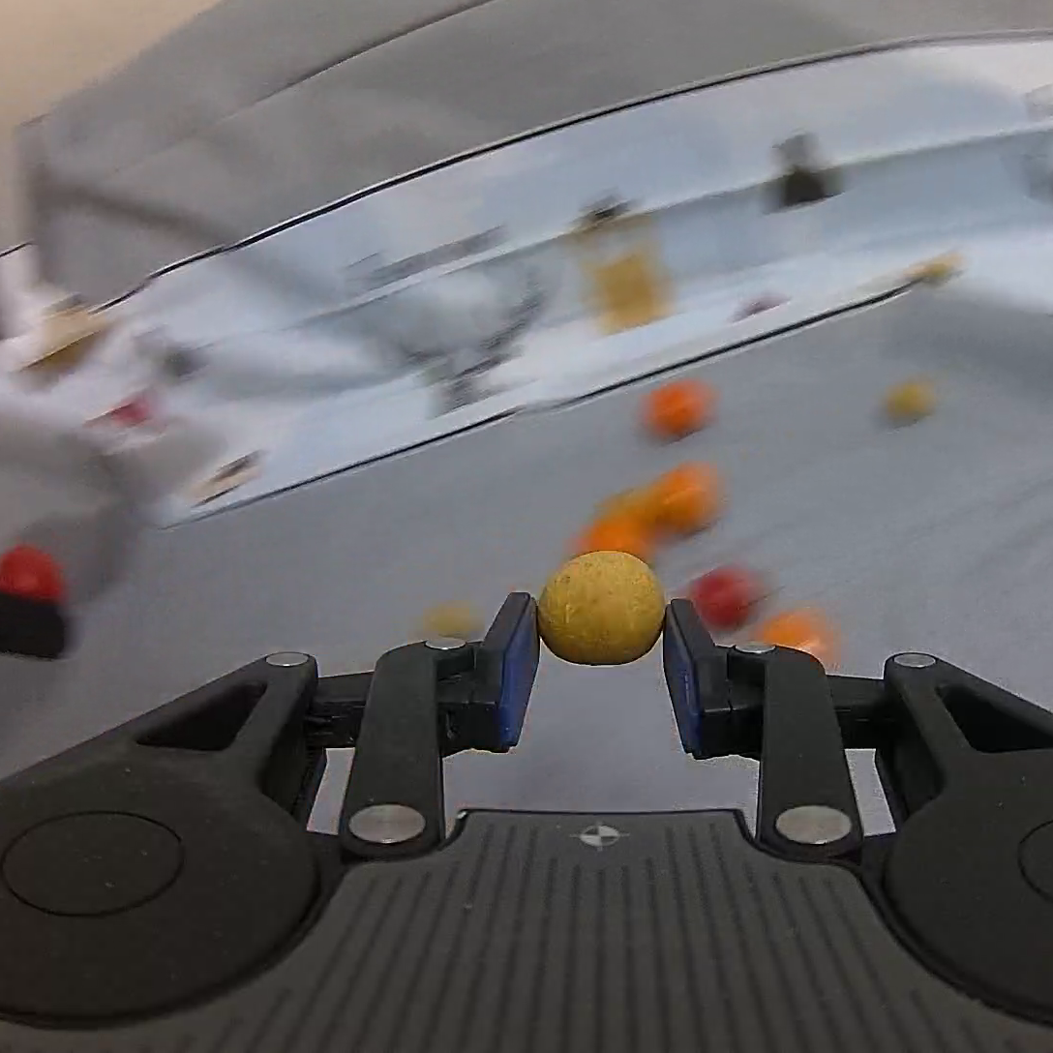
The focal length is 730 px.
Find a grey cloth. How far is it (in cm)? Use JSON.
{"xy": [476, 19], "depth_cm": 52.7}
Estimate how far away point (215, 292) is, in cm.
60.2
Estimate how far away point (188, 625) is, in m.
0.436
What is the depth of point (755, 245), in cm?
59.3
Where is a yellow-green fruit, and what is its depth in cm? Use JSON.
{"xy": [600, 609], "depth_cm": 13.4}
